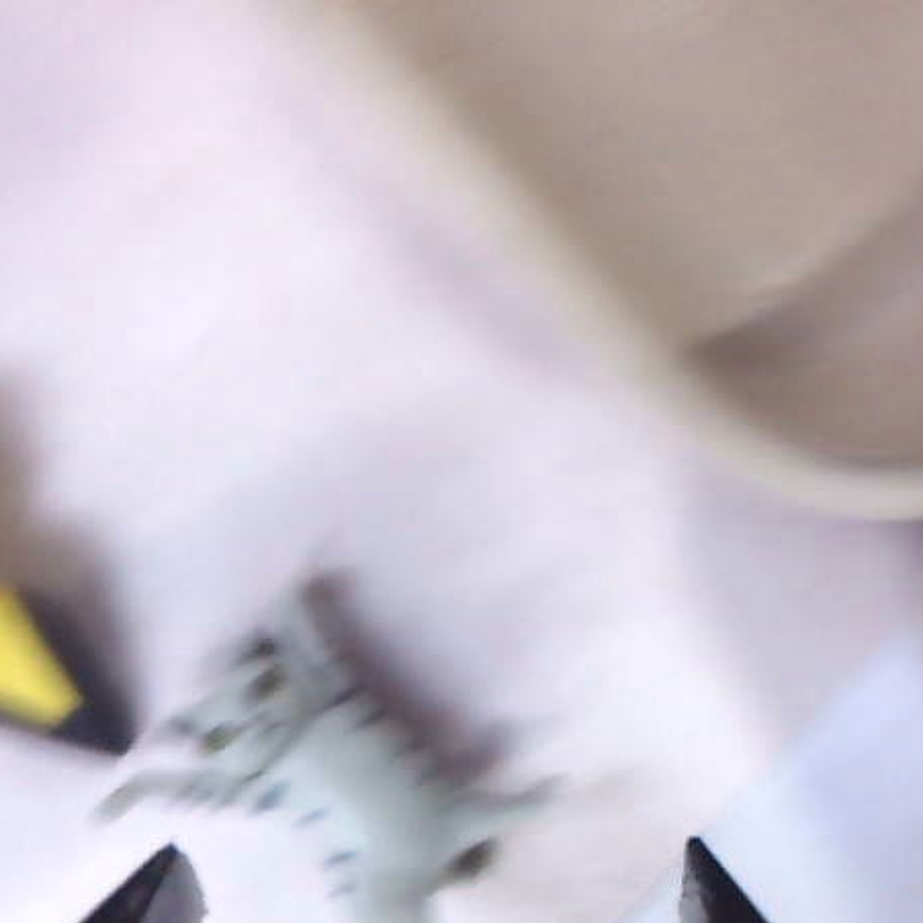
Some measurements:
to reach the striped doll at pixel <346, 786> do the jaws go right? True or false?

false

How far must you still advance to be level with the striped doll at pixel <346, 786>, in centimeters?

4.2

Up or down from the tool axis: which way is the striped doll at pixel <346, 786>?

down

